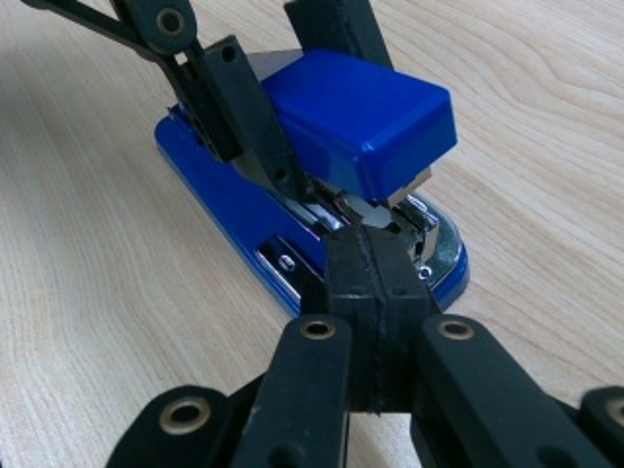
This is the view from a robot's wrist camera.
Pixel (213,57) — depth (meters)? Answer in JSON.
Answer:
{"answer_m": 0.082}
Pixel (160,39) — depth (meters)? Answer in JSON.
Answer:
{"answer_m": 0.079}
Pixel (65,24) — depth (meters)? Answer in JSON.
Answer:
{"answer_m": 0.256}
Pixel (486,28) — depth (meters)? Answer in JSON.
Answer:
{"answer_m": 0.213}
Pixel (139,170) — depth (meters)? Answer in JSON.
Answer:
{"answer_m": 0.181}
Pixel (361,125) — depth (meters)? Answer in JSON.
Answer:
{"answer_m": 0.076}
